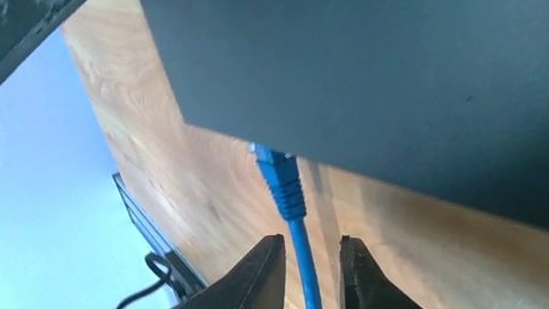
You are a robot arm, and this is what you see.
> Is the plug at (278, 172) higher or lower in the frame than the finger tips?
In the frame, the plug at (278, 172) appears higher than the finger tips.
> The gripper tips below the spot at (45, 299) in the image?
No.
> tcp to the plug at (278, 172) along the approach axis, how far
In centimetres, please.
Close to 2.5 centimetres.
